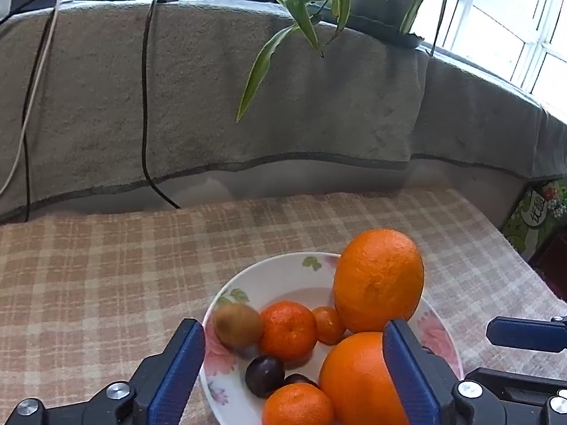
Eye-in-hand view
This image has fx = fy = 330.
Ranking the objects by how close they appear to the image's bottom edge, closest first, does the small tan fruit near (238, 326) rank above the grey towel-covered ledge near (380, 105)?
yes
If depth is the z coordinate along the optical axis, pointing away from the lens, is the depth of the small tan fruit near (238, 326) lower than that of the grey towel-covered ledge near (380, 105)?
yes
If this photo were rotated a quarter turn clockwise, would the small tan fruit near (238, 326) end up below or above the grey towel-covered ledge near (380, 105)?
above
To tow the grey towel-covered ledge near (380, 105) further from the centre of the photo, which side of it should the rope be tied to, left or right?
right
